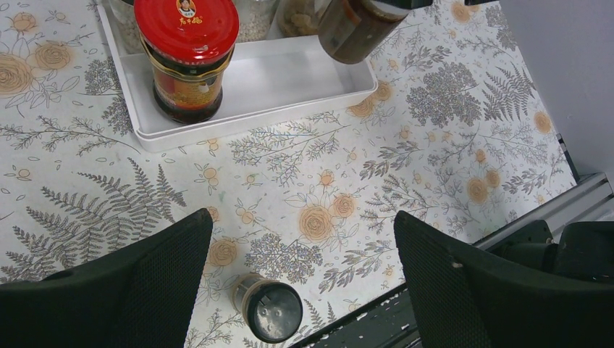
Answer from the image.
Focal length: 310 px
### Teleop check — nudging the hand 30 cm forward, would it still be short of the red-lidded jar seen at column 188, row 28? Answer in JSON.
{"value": false}

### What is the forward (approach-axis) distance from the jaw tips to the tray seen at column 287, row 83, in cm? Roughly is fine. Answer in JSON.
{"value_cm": 24}

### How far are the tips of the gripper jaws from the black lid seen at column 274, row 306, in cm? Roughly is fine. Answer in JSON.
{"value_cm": 10}

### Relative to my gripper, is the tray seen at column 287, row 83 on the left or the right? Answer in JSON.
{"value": "left"}

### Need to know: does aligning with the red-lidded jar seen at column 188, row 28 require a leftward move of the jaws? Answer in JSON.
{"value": true}

